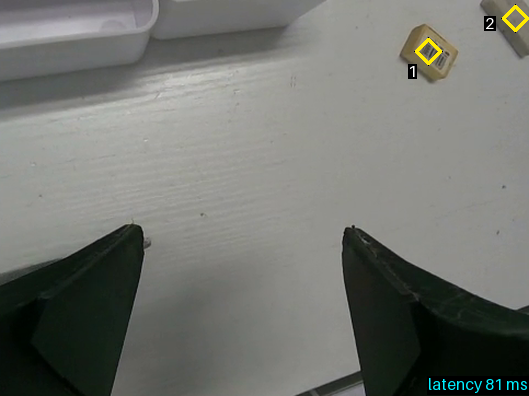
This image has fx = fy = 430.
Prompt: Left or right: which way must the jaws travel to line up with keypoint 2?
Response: right

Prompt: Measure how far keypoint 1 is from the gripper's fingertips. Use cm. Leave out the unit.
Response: 20.7

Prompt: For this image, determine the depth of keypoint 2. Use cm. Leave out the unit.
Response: 30.5

